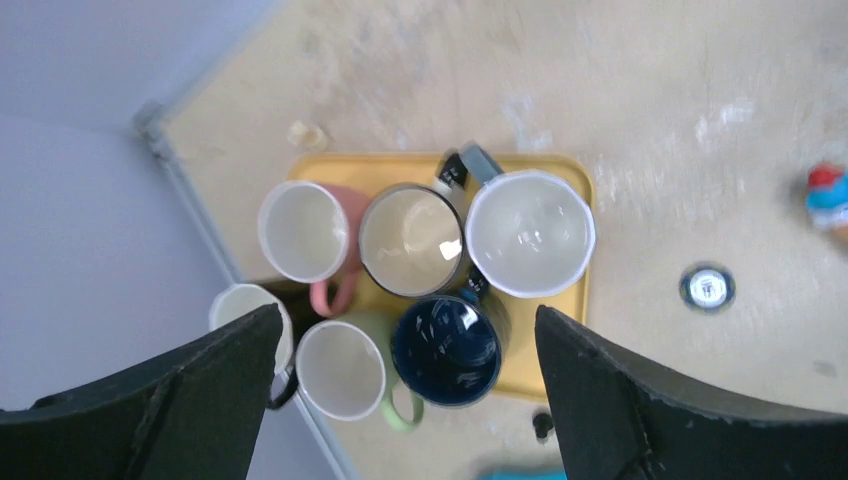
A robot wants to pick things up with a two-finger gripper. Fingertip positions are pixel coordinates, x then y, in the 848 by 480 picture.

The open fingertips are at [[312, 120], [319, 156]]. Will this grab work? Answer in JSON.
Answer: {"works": true}

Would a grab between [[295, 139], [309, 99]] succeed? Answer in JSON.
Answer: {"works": false, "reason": "slips"}

